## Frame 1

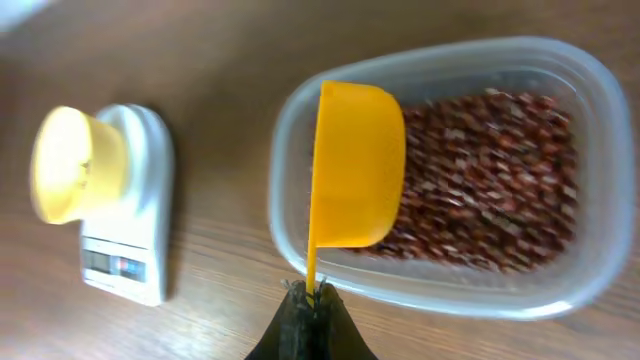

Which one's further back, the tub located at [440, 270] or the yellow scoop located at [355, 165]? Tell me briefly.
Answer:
Probably the tub.
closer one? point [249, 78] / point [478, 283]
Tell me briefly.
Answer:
Looks like point [478, 283].
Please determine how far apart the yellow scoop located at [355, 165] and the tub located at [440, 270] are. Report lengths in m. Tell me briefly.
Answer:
About 0.114 m.
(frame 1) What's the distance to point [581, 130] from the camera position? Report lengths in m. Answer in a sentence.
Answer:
It's roughly 0.139 m from the lens.
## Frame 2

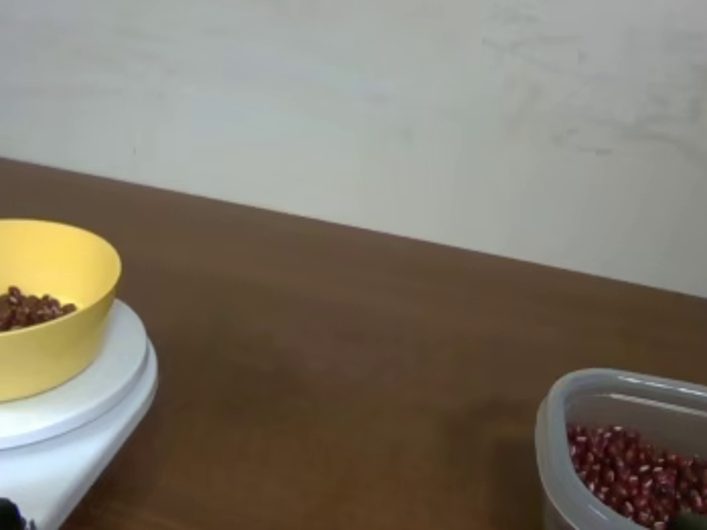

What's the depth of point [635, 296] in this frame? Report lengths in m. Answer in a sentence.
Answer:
Its depth is about 0.584 m.
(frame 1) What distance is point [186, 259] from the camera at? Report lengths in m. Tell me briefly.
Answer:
About 0.342 m from the camera.
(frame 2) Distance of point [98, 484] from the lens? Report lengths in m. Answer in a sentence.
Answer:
The depth is 0.315 m.
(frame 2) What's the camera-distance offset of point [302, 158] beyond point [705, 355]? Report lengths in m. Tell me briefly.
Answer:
By about 0.119 m.
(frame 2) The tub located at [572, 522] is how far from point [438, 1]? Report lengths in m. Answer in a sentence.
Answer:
The distance is about 0.437 m.
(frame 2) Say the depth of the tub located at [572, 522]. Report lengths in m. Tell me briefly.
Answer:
Somewhere near 0.244 m.
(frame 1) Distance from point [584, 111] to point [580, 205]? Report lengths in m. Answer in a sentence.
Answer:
It comes to 0.040 m.
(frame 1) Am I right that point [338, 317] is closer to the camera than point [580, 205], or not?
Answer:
yes
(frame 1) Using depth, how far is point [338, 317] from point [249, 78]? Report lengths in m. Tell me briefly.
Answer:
Looks like 0.294 m.
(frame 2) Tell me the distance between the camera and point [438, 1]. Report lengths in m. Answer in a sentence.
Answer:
I'd estimate 0.548 m.
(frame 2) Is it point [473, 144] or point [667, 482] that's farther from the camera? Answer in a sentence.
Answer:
Point [473, 144] is the more distant one.
